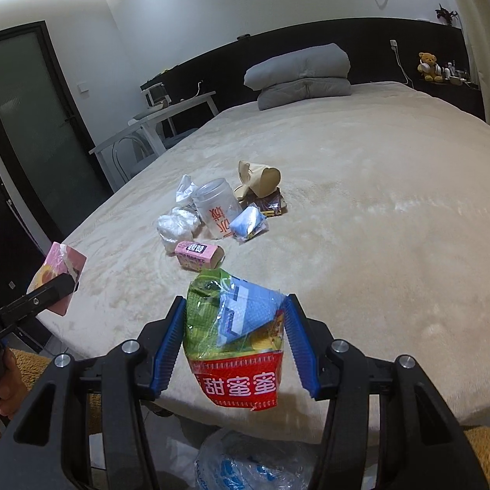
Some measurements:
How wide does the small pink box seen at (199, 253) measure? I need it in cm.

3.9 cm

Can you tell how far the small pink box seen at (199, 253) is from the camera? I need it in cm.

29.8 cm

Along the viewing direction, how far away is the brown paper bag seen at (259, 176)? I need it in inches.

13.4 in

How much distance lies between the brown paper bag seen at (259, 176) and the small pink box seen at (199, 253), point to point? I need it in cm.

14.3 cm

